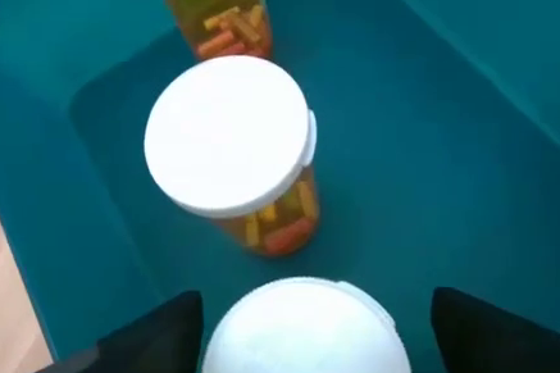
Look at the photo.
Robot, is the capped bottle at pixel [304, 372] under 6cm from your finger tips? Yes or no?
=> Yes.
